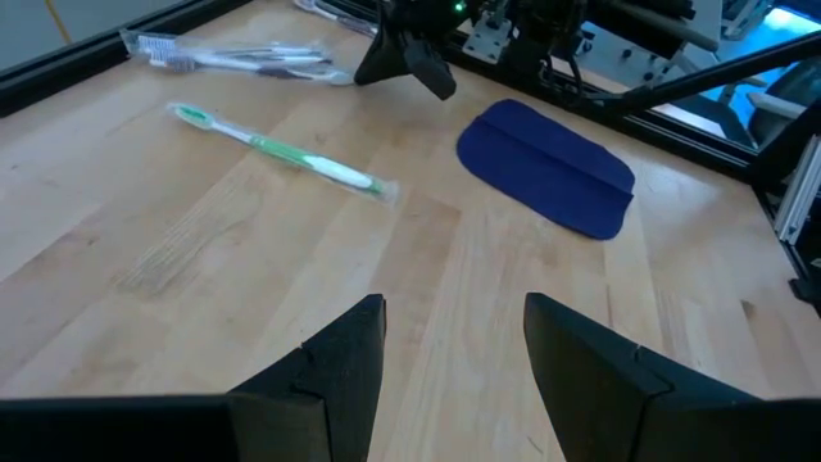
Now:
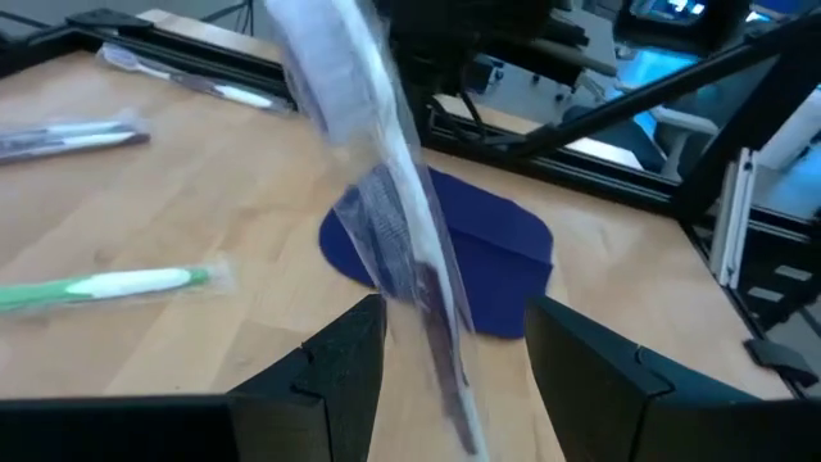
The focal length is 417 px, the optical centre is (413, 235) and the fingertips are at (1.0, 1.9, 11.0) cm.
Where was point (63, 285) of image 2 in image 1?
[302, 153]
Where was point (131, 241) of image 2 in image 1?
[334, 132]
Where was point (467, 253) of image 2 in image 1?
[563, 175]
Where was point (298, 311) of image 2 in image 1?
[444, 191]
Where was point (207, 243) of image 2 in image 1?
[381, 140]
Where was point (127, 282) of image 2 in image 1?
[334, 170]
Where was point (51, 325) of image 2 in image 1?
[300, 175]
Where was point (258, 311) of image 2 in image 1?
[420, 186]
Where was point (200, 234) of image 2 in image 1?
[376, 134]
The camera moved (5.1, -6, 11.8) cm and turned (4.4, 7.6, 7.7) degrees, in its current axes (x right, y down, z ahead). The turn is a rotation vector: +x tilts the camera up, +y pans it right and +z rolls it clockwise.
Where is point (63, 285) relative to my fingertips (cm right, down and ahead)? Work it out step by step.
In image 1: (302, 153)
Lens distortion: small
With the camera's turn undone = (302, 153) rotated by (-4.4, -7.6, -7.7) degrees = (234, 203)
Disparity in x = 234 - 63 = 171 px
Pixels from centre = 234 - 413 = -179 px
Depth = (focal length * move right - pixels from centre * move ahead) / disparity = (417 * 5.1 - (-179) * 11.8) / 171 = (2126.7 - (-2112.2)) / 171 = 4238.9 / 171 = 24.8 cm
Right of the camera: about -21.2 cm
Down from the camera: about 3.0 cm
Offset = (right, down, depth) - fingertips = (-21.2, 3.0, 24.8) - (1.0, 1.9, 11.0) = (-22.2, 1.1, 13.8) cm
Between the fingers? no
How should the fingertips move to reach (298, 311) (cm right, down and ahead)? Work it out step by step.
In image 1: (444, 191)
Lens distortion: small
With the camera's turn undone = (444, 191) rotated by (-4.4, -7.6, -7.7) degrees = (385, 223)
Disparity in y = 223 - 311 = -88 px
Pixels from centre = 223 - 235 = -12 px
Depth = (focal length * move down - pixels from centre * move ahead) / disparity = (417 * (-6) - (-12) * 11.8) / (-88) = (-2502 - (-141.6)) / (-88) = -2360.4 / (-88) = 26.8 cm
Right of the camera = (x - centre x) * depth / focal length = (298 - 413) * 26.8 / 417 = -7.4 cm
Down from the camera = (y - centre y) * depth / focal length = (311 - 235) * 26.8 / 417 = 4.9 cm
Offset = (right, down, depth) - fingertips = (-7.4, 4.9, 26.8) - (1.0, 1.9, 11.0) = (-8.4, 3.0, 15.8) cm
Between the fingers? no
